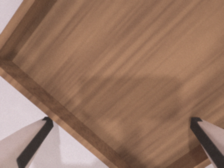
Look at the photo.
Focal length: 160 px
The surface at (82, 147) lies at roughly 13.2 cm from the camera.
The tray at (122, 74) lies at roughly 10.9 cm from the camera.
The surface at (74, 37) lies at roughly 10.4 cm from the camera.
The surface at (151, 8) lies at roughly 9.5 cm from the camera.
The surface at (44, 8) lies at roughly 10.0 cm from the camera.
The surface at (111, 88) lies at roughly 11.2 cm from the camera.
